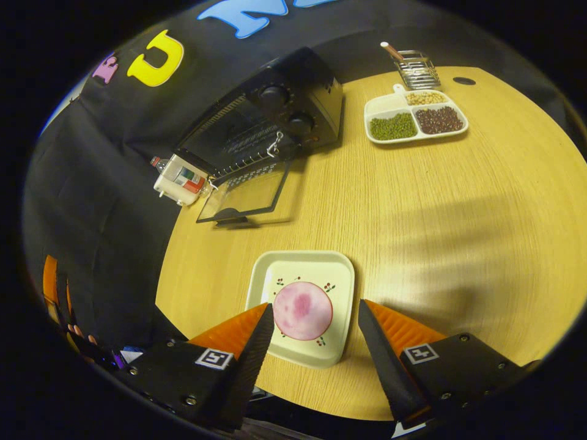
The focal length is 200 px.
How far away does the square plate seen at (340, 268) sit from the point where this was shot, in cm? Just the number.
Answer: 20.0
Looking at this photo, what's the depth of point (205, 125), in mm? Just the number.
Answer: 280
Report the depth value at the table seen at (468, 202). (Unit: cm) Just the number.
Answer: 13.4
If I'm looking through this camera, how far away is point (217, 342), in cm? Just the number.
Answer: 7.9
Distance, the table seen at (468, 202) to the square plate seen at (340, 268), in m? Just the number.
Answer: 0.159
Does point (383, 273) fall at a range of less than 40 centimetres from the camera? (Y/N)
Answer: Y
